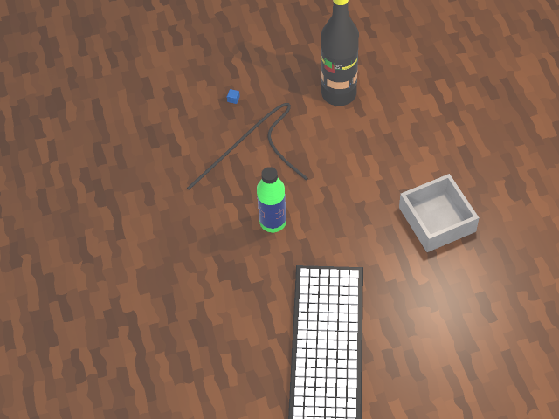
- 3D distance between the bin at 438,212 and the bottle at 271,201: 1.2 feet
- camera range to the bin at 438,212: 7.1 feet
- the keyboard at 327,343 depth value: 6.6 feet
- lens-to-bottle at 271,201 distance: 6.8 feet
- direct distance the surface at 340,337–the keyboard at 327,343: 0.1 feet
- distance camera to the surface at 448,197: 7.2 feet
